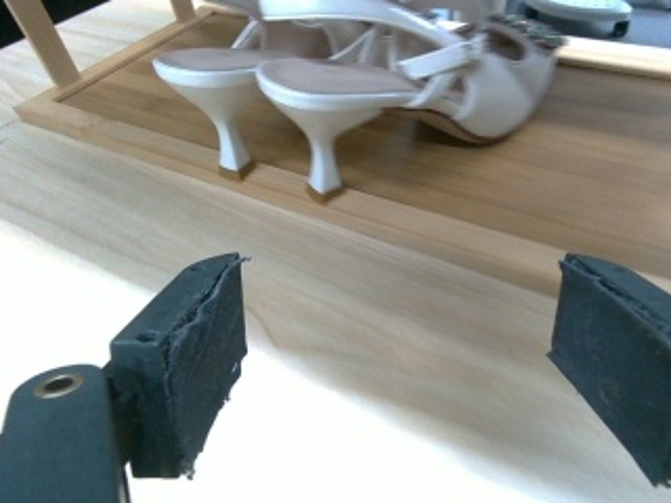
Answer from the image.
the depth at the spot at pixel (422, 292)?
(a) 851 millimetres
(b) 1735 millimetres
(c) 205 millimetres
(d) 417 millimetres
Answer: c
Estimate the camera's range to the spot at pixel (32, 175).
(a) 306 millimetres
(b) 153 millimetres
Answer: a
I need the actual distance from the spot at pixel (74, 223) to the spot at pixel (359, 309), not the on-screen one.
(a) 317 millimetres
(b) 176 millimetres
Answer: b
I need to know: is the spot at pixel (74, 223) over 120 millimetres from the camera?
(a) Yes
(b) No
Answer: a
what is distance between the spot at pixel (217, 466) and the spot at pixel (435, 386)
(a) 84 millimetres
(b) 29 millimetres
(c) 50 millimetres
Answer: a
Need the farther of the spot at pixel (217, 466) and the spot at pixel (284, 147) from the camera.
(a) the spot at pixel (284, 147)
(b) the spot at pixel (217, 466)
Answer: a
How far does the spot at pixel (435, 386) lie from the point of view of this shot?
(a) 101 millimetres
(b) 173 millimetres
(c) 296 millimetres
Answer: b
What's the distance to the spot at pixel (359, 309) from the camera position?
(a) 51 millimetres
(b) 26 millimetres
(c) 102 millimetres
(d) 202 millimetres
Answer: d
